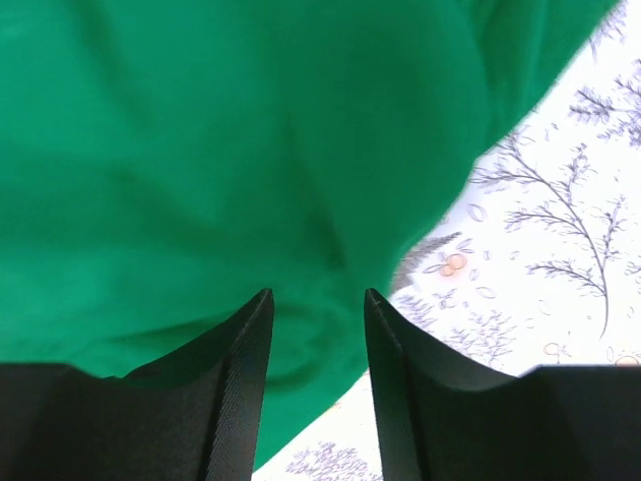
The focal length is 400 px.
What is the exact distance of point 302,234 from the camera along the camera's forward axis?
0.194 m

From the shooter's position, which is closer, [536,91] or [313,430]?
[536,91]

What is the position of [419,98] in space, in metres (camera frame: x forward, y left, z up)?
(0.156, -0.038, 0.055)

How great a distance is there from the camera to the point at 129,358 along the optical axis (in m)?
0.216

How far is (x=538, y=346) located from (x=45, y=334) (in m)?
0.265

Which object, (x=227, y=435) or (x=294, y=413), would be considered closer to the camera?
(x=227, y=435)

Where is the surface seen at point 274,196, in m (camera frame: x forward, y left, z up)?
(0.188, 0.021, 0.020)

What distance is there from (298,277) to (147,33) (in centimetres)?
12.4

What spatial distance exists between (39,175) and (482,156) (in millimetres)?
203

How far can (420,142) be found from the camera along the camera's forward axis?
0.537 feet

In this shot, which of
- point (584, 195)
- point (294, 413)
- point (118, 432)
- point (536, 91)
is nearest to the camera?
point (118, 432)

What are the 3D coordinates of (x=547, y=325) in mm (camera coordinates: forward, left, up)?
(209, -120, -45)

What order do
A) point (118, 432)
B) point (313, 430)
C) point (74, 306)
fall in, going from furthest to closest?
point (313, 430) > point (74, 306) > point (118, 432)

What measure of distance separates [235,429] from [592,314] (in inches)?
7.85

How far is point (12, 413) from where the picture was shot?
0.031 meters

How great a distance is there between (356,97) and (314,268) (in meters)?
0.083

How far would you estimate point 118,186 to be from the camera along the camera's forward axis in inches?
7.36

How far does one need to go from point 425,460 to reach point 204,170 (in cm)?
15.5

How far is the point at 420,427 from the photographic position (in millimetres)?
62

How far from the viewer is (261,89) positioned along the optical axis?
0.549 feet

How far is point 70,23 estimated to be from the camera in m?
0.162

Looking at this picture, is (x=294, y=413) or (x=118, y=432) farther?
(x=294, y=413)

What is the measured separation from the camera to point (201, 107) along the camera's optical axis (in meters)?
0.172
